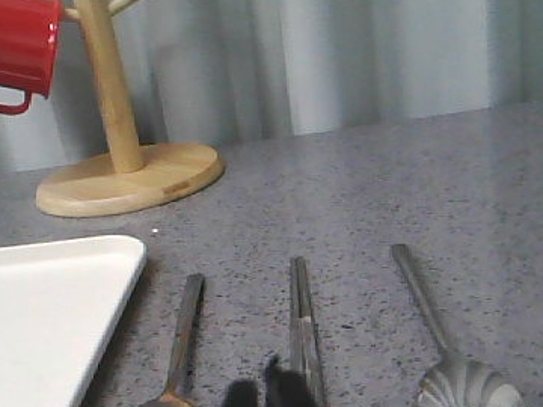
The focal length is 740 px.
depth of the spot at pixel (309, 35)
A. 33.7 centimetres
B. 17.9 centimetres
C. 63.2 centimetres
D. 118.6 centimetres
C
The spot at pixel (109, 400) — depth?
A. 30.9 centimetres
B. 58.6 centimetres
A
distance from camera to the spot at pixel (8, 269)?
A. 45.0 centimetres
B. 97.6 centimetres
A
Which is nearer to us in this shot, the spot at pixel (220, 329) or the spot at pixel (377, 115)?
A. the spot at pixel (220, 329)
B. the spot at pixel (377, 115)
A
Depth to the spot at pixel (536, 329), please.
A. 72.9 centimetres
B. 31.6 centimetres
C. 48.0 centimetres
B
